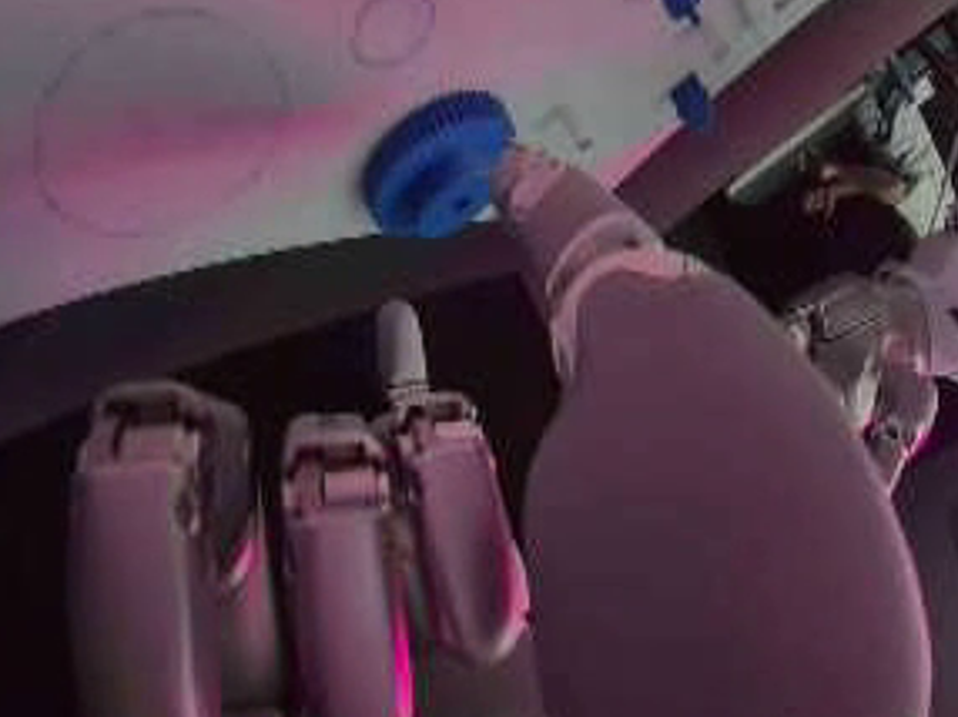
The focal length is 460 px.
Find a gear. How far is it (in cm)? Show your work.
Position in the image: (437, 169)
Endpoints: (367, 203), (514, 130)
Span in the image = sqrt((514 - 367)^2 + (203 - 130)^2) = 164 px
True span: about 5.8 cm
Distance = focal length * true span / span in the image = 460 * 5.8 / 164 = 16.3 cm
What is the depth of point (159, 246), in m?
0.108
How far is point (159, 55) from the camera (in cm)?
6.5
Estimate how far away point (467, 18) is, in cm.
11.4
